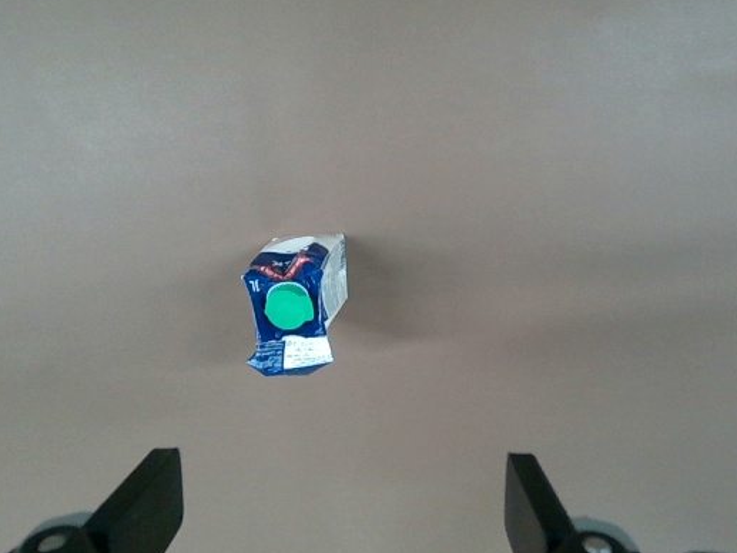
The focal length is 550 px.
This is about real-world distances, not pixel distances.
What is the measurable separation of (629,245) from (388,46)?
12.74 inches

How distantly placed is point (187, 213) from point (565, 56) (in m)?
0.41

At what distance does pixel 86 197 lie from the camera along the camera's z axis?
578 millimetres

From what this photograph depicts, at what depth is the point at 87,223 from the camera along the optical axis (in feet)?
1.91

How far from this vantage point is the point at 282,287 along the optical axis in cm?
39.7

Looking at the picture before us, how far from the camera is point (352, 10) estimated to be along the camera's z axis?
53.2 centimetres

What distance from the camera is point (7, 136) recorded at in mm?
566

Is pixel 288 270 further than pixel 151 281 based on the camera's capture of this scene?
No

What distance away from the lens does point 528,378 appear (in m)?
0.61

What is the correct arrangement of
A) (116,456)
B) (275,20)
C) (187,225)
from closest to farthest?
(275,20), (187,225), (116,456)

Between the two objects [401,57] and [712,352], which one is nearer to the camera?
[401,57]

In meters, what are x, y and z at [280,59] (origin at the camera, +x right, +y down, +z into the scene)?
(-0.087, -0.215, 0.543)

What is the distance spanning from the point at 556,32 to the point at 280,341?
1.317 feet

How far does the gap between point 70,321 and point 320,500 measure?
34.3 cm

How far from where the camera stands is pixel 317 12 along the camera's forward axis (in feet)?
1.75

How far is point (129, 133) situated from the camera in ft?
1.84

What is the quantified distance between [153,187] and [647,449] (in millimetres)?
617

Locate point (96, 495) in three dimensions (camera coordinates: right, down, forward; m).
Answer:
(-0.316, 0.254, 0.650)

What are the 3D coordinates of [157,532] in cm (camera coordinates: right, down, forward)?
(-5.2, 6.3, 13.8)

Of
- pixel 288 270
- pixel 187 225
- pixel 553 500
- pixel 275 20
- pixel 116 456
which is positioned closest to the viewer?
pixel 553 500

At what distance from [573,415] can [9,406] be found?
634mm

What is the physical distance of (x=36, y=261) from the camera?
59.3 cm

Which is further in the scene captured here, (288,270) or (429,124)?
(429,124)
